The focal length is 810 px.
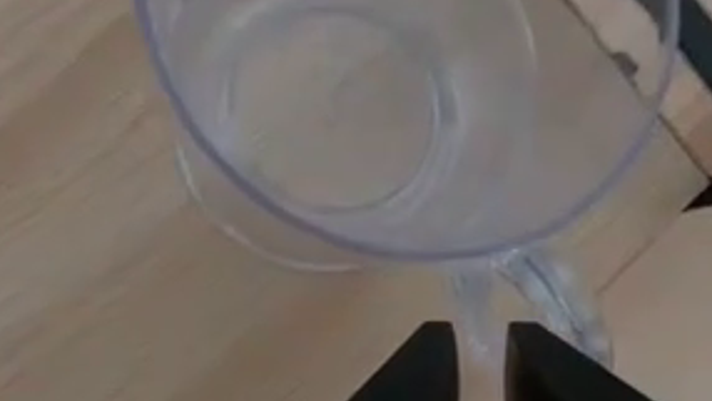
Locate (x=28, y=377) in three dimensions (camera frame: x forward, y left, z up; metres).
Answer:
(0.166, 0.066, -0.036)

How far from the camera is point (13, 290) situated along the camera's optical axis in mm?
168

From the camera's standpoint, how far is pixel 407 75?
18.5 centimetres

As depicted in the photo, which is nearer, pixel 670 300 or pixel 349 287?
pixel 349 287

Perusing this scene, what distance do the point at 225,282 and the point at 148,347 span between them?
0.82 inches

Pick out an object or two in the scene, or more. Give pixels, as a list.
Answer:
- small clear cup (404,48)

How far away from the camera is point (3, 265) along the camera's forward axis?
169mm

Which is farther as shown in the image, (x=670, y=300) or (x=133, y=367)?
(x=670, y=300)

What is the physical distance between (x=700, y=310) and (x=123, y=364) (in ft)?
0.920

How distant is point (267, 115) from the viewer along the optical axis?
0.179m

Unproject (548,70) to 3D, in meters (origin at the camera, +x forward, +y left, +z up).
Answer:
(0.188, -0.045, 0.030)

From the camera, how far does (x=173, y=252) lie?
17.5 cm

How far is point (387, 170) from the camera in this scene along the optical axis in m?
0.181

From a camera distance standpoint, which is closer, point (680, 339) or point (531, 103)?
point (531, 103)

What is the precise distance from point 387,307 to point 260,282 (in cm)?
2.9

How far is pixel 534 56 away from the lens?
188mm

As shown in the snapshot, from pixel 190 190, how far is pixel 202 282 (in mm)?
20

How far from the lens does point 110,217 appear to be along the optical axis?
17.4cm
